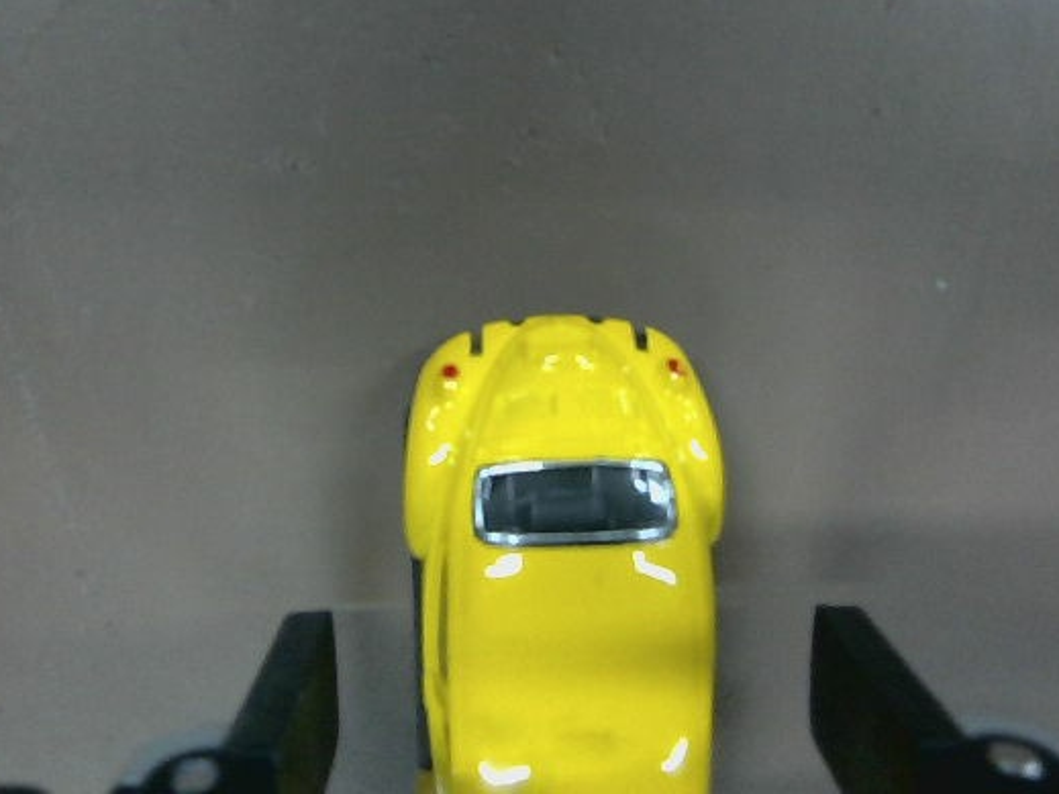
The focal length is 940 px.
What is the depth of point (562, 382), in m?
0.134
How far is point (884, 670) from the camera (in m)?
0.129
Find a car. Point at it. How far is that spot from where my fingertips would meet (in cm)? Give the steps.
Where the fingertips would meet: at (572, 652), depth ≈ 16.0 cm
Car: at (566, 456), depth ≈ 12.8 cm
Ahead = object depth - fingertip depth = 12.8 - 16.0 = -3.2 cm
Right of the fingertips ≈ -0.3 cm
Down from the fingertips ≈ -3.8 cm
Straight-line distance = √(ahead² + right² + down²) = √((-3.2)² + (-0.3)² + (-3.8)²) = 5.0 cm
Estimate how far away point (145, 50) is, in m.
0.145
